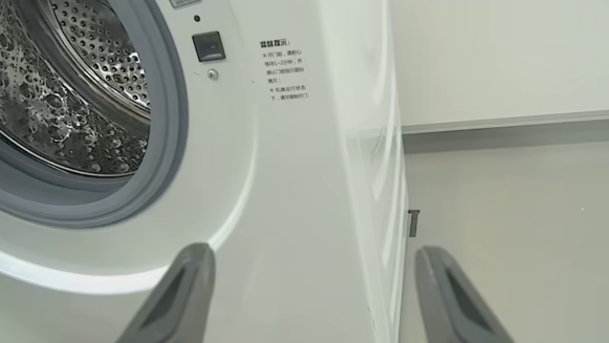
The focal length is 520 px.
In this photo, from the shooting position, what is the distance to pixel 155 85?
0.408 m

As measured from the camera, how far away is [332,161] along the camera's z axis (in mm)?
402

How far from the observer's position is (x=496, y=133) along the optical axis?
112.7 centimetres

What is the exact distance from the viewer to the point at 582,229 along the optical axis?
0.817 metres

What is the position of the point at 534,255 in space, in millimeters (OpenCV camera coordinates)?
(346, 128, 786)

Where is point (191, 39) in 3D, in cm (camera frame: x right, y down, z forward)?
(-8.5, -9.7, 38.8)

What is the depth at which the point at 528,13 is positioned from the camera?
0.892m

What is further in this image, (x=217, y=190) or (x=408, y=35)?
(x=408, y=35)

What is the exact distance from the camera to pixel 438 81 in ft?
3.182

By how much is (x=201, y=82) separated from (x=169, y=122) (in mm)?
47

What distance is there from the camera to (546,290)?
0.722m

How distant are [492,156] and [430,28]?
0.297 metres

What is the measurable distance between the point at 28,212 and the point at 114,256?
0.313 feet

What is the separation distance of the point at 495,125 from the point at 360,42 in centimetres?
61.6

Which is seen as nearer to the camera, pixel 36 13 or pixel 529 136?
pixel 36 13

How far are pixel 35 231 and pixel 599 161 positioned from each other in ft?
3.074

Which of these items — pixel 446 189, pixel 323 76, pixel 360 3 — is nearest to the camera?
pixel 323 76

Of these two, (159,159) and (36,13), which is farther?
(36,13)

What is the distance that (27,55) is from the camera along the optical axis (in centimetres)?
73.3

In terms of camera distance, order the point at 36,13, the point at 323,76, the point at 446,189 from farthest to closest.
the point at 446,189, the point at 36,13, the point at 323,76

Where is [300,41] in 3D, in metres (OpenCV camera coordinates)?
(-0.004, -0.087, 0.356)

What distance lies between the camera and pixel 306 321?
19.91 inches

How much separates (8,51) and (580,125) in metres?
1.052
